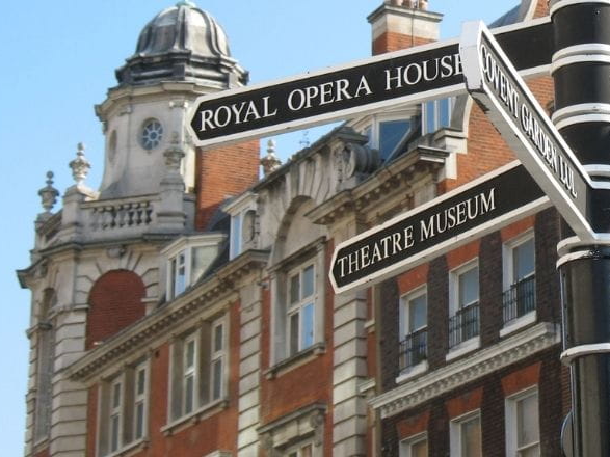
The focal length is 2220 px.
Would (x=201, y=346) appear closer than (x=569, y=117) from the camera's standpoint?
No

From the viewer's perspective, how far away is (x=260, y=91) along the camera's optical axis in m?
10.1

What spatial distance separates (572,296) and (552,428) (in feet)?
80.6

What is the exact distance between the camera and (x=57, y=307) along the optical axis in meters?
59.9

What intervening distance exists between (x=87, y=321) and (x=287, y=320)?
15.1m

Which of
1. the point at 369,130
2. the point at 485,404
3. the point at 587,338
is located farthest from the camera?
the point at 369,130

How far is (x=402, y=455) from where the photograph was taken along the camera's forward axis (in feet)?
126

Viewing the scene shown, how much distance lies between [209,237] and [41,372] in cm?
1105

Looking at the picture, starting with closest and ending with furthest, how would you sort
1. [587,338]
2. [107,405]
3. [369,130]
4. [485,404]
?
[587,338] → [485,404] → [369,130] → [107,405]

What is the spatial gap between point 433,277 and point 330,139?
549 centimetres

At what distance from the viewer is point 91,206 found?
59.6 meters

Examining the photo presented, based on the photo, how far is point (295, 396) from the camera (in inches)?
1709

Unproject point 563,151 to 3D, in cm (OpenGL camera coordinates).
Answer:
(99, 30, -850)

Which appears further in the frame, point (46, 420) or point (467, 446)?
point (46, 420)

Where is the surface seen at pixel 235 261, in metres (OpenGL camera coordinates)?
(-1.48, -0.70, -47.28)

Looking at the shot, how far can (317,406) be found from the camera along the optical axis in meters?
41.7

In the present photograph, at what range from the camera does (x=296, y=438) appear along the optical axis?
140ft

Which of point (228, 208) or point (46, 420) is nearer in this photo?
point (228, 208)

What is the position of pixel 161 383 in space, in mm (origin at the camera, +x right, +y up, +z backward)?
(-3390, -3672, -52436)

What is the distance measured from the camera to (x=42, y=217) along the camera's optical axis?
207 ft

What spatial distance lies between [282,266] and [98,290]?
1500cm

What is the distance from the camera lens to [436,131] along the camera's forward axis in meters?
39.2

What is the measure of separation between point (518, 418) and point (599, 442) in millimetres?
26253
